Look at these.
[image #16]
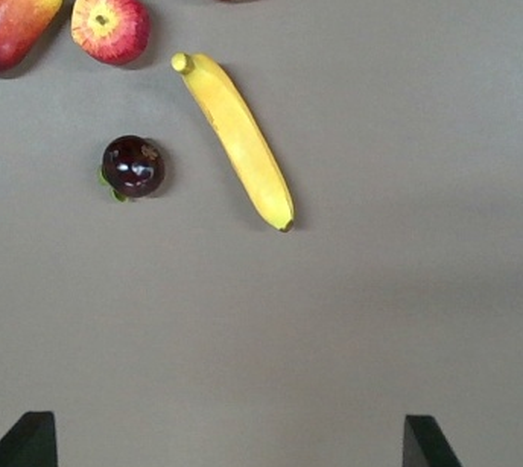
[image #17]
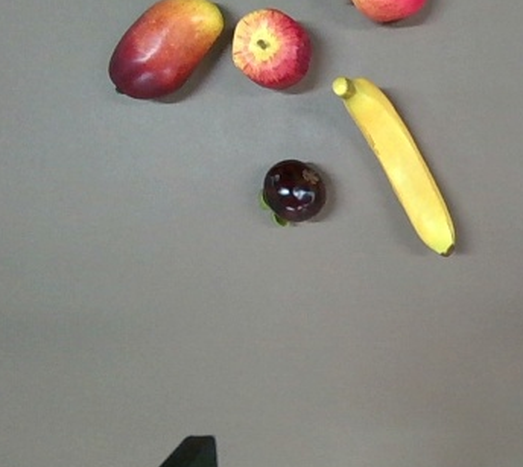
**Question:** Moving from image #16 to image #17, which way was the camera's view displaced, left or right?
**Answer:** left

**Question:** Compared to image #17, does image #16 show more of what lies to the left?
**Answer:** no

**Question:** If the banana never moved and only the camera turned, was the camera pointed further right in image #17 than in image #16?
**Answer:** no

